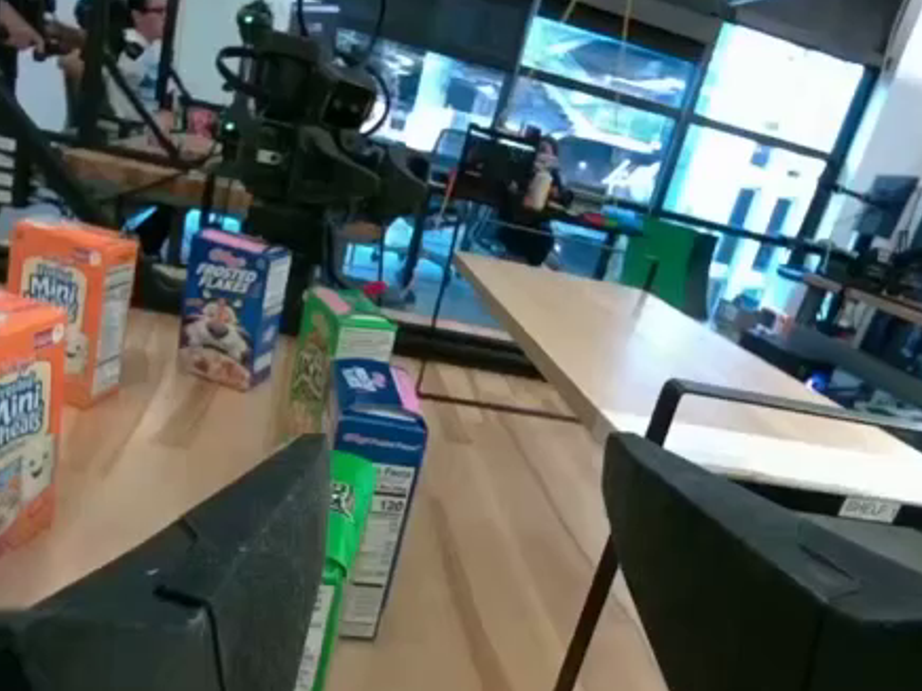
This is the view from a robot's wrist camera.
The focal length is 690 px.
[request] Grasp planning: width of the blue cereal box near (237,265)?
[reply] 8.1 centimeters
